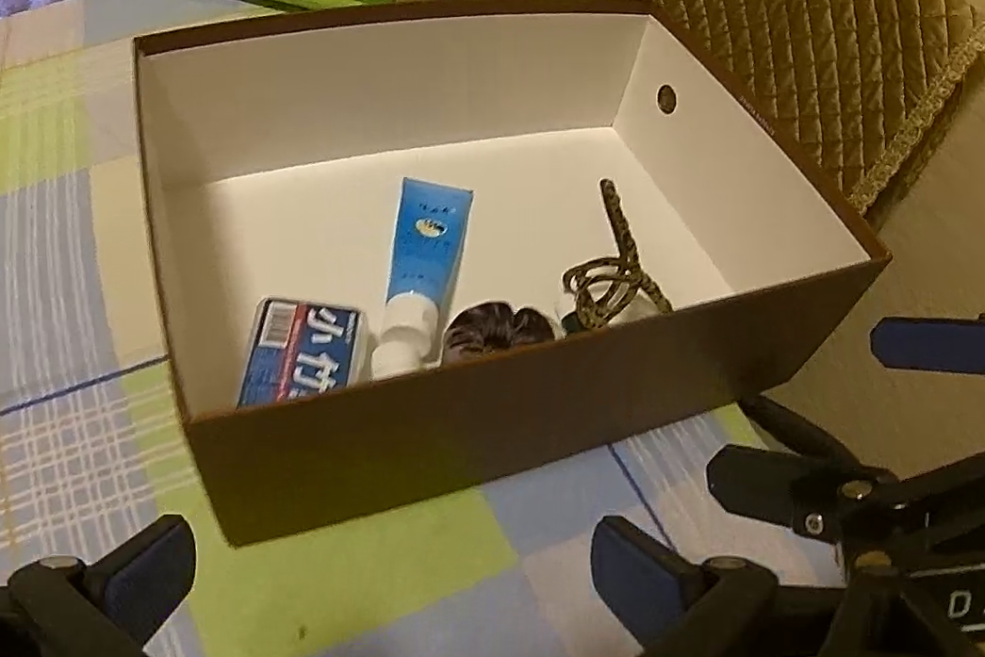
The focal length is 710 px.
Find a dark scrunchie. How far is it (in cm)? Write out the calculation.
Location: (488, 327)
Edge pixels: (444, 338), (544, 315)
Size in the image = √((544 − 444)² + (338 − 315)²) = 103 px
Real size ≈ 5.2 cm
Depth = focal length × real size ÷ size in the image = 710 × 5.2 ÷ 103 = 35.8 cm
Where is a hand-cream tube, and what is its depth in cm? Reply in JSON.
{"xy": [431, 212], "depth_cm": 42.1}
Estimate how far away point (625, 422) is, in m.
0.332
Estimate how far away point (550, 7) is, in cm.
39.8
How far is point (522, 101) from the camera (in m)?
0.458
